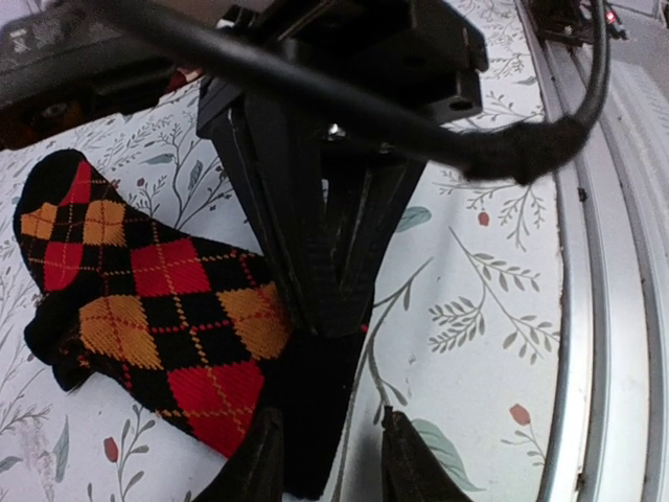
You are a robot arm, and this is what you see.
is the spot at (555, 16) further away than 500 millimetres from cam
no
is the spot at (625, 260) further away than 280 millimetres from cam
no
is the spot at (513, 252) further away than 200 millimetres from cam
no
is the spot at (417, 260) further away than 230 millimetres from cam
no
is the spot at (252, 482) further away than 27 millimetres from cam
yes
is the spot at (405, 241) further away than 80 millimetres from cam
yes
